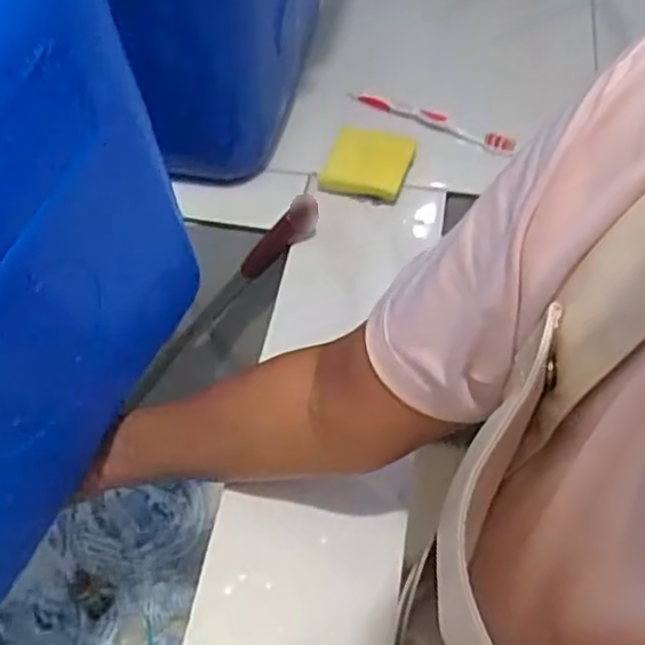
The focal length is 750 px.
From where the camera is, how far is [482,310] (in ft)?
1.036

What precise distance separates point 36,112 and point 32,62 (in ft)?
0.078

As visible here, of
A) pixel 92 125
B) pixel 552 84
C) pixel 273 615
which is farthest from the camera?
pixel 552 84

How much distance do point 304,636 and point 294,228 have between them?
33.1cm

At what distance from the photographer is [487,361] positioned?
33.1 cm

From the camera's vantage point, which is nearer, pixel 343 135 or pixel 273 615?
pixel 273 615

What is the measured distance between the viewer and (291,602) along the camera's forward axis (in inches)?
19.12

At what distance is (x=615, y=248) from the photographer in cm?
25.9

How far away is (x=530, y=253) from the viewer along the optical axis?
28.7 centimetres

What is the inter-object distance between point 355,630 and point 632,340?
304mm

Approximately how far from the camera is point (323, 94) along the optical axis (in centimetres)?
79.4

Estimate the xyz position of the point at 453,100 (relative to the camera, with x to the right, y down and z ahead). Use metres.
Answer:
(0.155, -0.264, 0.884)

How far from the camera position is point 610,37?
955 mm

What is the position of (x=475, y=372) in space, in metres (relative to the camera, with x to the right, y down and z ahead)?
(0.070, 0.023, 0.343)

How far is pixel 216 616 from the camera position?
481 mm

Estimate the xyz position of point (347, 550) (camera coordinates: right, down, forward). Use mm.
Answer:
(16, 152, 501)

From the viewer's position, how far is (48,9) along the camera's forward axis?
0.315m

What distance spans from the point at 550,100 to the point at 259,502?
657 mm

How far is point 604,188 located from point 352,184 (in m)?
0.445

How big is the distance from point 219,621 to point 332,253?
12.81 inches

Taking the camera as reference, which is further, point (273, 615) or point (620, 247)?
point (273, 615)

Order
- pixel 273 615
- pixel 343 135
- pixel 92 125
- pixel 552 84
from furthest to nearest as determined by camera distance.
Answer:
pixel 552 84 > pixel 343 135 > pixel 273 615 > pixel 92 125

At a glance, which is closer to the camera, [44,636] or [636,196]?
[636,196]
